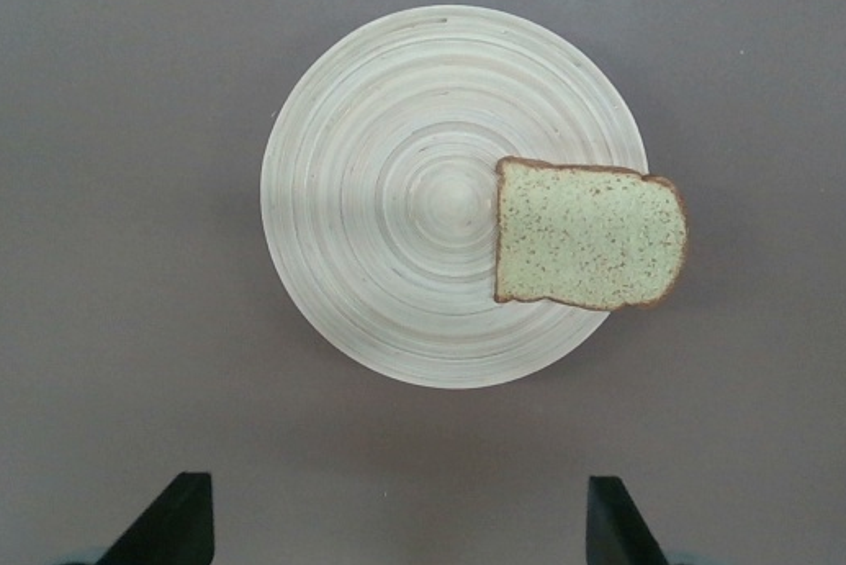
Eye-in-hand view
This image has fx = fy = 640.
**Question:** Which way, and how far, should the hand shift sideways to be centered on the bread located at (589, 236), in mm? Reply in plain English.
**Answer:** With respect to the gripper tips, the lateral displacement of the bread located at (589, 236) is 120 millimeters right.

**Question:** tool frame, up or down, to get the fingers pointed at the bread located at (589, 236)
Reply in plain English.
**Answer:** For pointing at the bread located at (589, 236), the required vertical shift in gripper coordinates is up.

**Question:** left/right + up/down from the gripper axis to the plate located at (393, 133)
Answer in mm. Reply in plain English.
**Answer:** The sideways and vertical offset from the gripper's axis to the plate located at (393, 133) is 29 millimeters left and 122 millimeters up.

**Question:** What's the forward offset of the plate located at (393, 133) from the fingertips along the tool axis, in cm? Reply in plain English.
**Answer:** Along where the gripper points, the separation between its tips and the plate located at (393, 133) is 34 centimeters.

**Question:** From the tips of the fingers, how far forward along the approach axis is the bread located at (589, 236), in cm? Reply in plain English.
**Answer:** Moving straight along its axis, the tool tip reaches the level of the bread located at (589, 236) after 32 centimeters.

